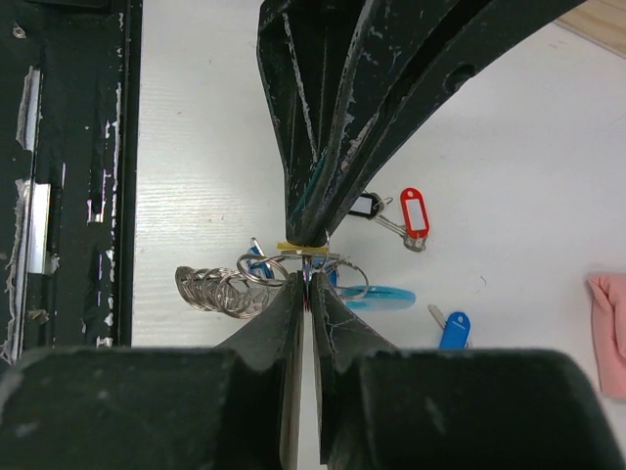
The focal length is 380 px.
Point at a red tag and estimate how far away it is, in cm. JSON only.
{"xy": [412, 201], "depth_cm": 35.4}
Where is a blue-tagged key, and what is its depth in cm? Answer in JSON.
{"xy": [455, 337], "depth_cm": 33.1}
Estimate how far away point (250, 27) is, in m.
0.36
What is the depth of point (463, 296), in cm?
34.7
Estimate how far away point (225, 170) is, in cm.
32.6
